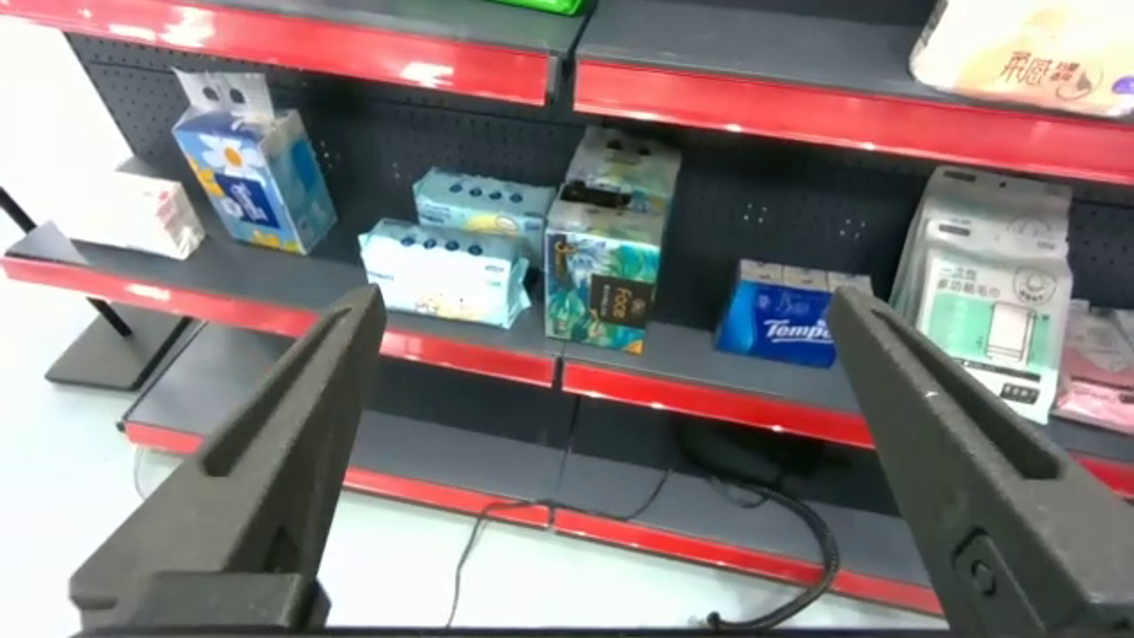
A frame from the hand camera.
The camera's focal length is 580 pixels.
the blue pocket-tissue pack at (447, 273) major axis length: 0.20 m
the blue pocket-tissue pack at (447, 273) grasp width: 0.12 m
